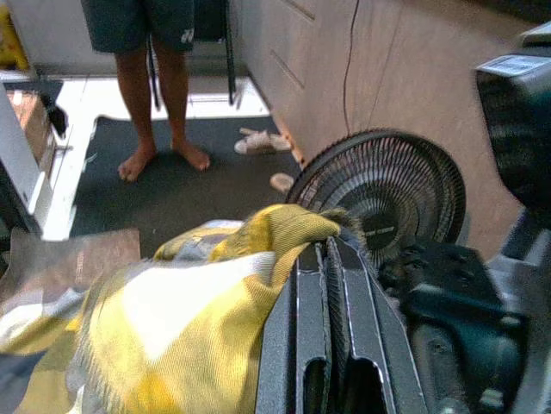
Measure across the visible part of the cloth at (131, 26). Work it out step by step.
Physical size ~ 29.1 cm
Opposite edges: (88, 26), (193, 26)
Apparent size = 193 - 88 = 105 px
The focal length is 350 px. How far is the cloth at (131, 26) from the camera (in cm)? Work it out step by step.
Depth = focal length * physical size / apparent size = 350 * 29.1 / 105 = 97.0 cm
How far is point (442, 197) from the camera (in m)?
0.60
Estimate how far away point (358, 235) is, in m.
0.12
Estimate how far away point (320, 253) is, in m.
0.10
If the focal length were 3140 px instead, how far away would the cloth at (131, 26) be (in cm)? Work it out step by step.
Depth = focal length * physical size / apparent size = 3140 * 29.1 / 105 = 870.2 cm
